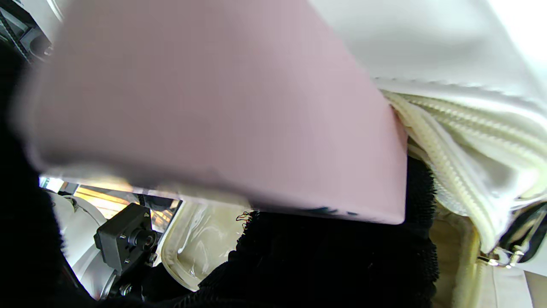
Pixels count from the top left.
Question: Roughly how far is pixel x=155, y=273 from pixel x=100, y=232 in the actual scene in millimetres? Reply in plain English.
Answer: The direct distance between pixel x=155, y=273 and pixel x=100, y=232 works out to 68mm.

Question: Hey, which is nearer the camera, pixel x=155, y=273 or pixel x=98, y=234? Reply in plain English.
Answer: Comparing pixel x=155, y=273 with pixel x=98, y=234, the nearer to the camera is pixel x=98, y=234.

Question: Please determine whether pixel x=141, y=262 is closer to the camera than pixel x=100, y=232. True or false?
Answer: False

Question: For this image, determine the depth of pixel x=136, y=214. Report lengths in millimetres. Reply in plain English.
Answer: Pixel x=136, y=214 appears at a camera distance of 191mm.

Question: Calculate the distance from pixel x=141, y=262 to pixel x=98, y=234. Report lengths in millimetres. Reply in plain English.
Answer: Pixel x=141, y=262 and pixel x=98, y=234 sit about 49mm from each other.

